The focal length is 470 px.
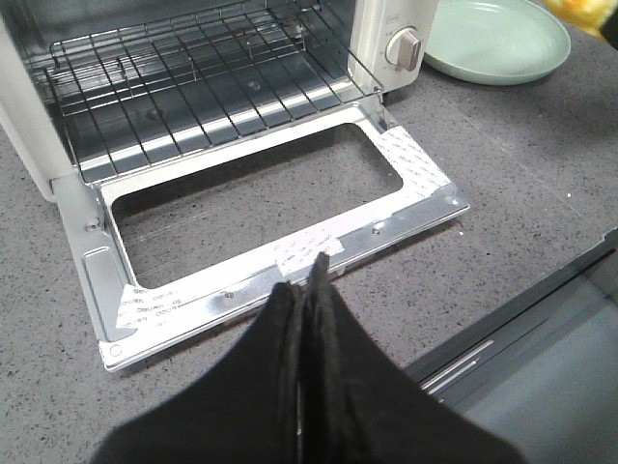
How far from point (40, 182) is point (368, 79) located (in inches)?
11.51

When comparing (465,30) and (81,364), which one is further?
(465,30)

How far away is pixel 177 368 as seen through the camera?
0.32m

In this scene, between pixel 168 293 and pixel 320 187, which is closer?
pixel 168 293

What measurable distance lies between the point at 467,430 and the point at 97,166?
0.37m

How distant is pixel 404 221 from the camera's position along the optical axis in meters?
0.36

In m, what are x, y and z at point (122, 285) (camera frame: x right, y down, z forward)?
(-0.125, 0.050, 0.316)

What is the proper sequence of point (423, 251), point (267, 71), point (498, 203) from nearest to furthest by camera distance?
point (423, 251) → point (498, 203) → point (267, 71)

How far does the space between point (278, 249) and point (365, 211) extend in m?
0.08

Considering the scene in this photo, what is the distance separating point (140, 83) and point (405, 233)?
0.958ft

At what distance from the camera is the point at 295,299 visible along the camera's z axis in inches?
4.51

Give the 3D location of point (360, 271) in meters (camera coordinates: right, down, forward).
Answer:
(0.040, 0.048, 0.375)

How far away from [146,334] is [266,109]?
22.1cm

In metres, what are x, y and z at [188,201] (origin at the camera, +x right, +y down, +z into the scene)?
(-0.105, -0.008, 0.411)

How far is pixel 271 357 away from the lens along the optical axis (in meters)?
0.08

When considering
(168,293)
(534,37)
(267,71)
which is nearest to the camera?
(168,293)

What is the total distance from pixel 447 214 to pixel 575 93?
0.912 feet

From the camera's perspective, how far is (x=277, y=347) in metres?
0.09

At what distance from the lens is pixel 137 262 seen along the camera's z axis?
1.216 ft

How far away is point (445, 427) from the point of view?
2.44 inches

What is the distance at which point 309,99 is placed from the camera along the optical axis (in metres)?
0.44

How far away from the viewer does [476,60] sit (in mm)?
554
